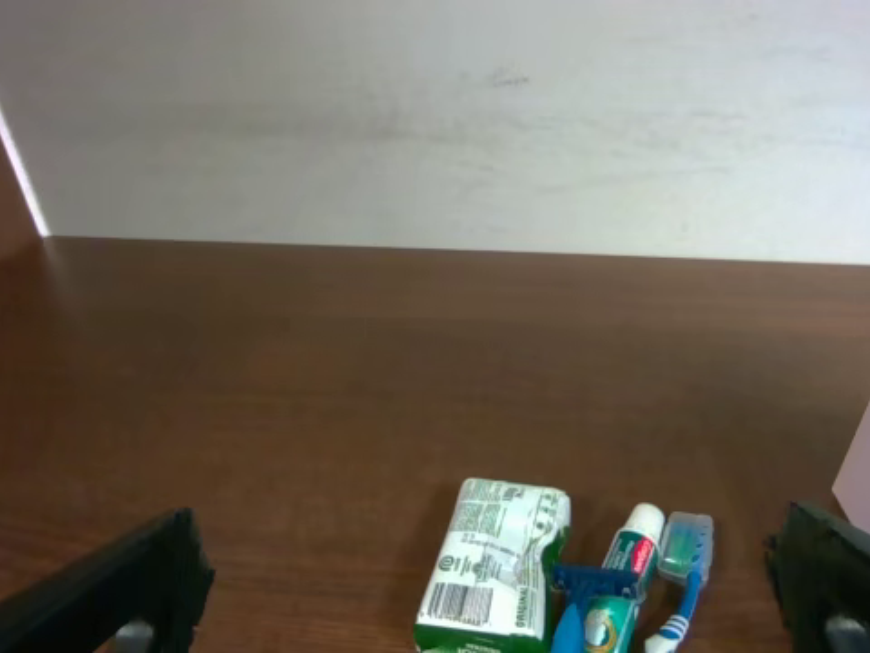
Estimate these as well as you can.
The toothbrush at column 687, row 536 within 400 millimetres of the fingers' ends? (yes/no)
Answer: yes
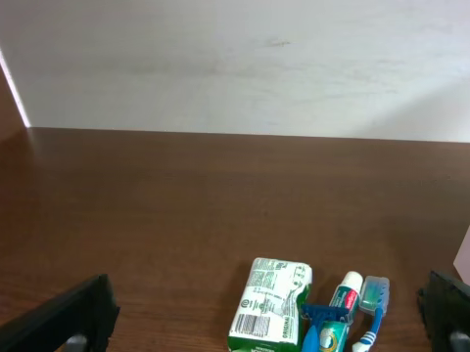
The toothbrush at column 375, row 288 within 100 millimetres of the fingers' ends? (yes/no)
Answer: no
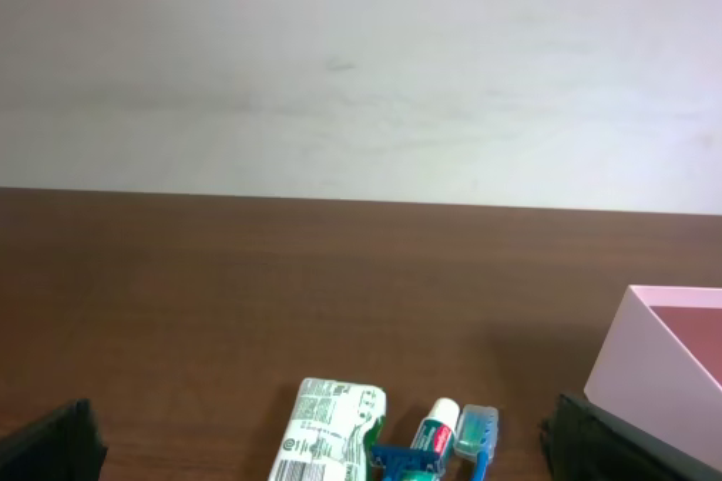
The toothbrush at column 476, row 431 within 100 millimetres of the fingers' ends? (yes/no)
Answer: no
